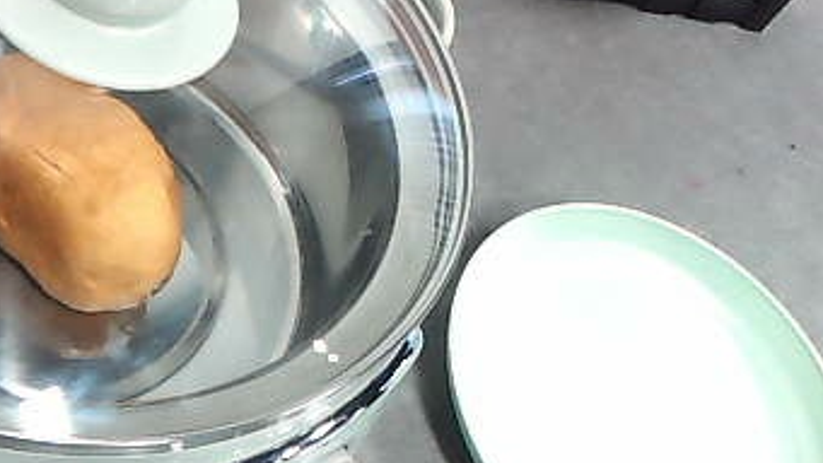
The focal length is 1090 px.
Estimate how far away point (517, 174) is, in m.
0.560
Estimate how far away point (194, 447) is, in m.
0.269
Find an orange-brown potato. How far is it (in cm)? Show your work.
Location: (66, 177)
Edge pixels: (1, 247), (134, 114)
Span in pixels = sqrt((134 - 1)^2 + (247 - 114)^2) = 188 px
Real span ≈ 6.2 cm
Distance from the camera = focal length * real span / span in pixels = 1090 * 6.2 / 188 = 35.9 cm
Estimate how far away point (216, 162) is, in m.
0.437
